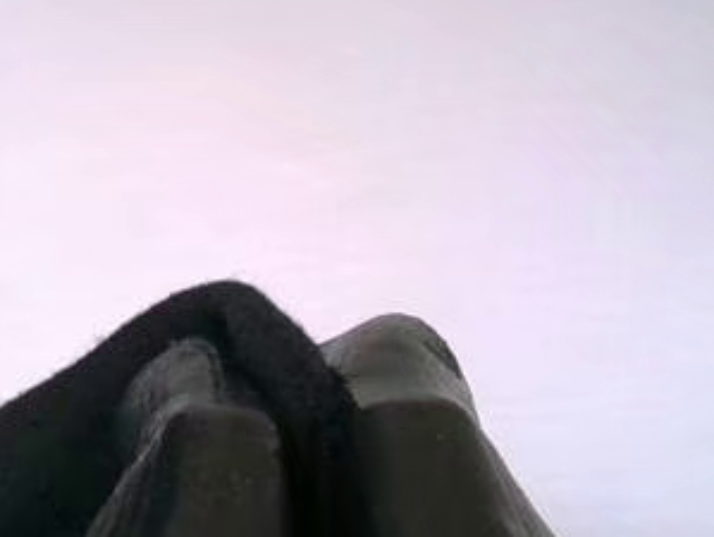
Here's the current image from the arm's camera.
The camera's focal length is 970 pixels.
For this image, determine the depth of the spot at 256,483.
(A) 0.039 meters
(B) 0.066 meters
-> (B) 0.066 meters
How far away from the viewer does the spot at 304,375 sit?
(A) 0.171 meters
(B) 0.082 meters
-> (B) 0.082 meters
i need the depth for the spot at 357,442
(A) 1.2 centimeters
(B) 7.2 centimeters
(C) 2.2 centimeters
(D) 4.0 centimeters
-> (B) 7.2 centimeters
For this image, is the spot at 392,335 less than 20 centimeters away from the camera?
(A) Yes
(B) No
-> (A) Yes
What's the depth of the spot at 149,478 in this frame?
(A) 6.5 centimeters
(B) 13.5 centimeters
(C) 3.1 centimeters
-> (A) 6.5 centimeters
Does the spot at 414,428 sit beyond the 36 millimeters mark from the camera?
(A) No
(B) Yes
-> (B) Yes
